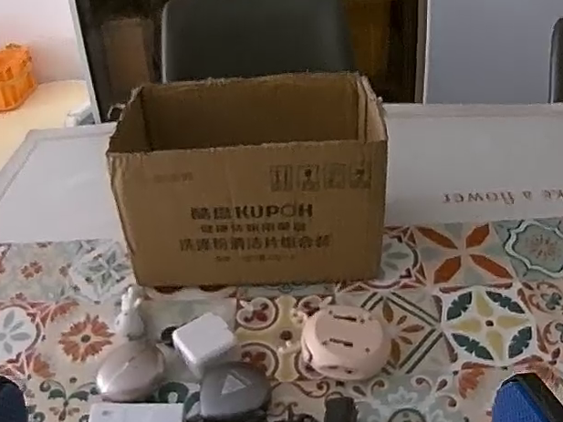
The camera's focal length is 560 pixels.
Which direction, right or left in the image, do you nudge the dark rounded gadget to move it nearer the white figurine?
left
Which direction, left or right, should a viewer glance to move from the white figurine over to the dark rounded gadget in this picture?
right
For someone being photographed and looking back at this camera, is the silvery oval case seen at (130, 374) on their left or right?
right
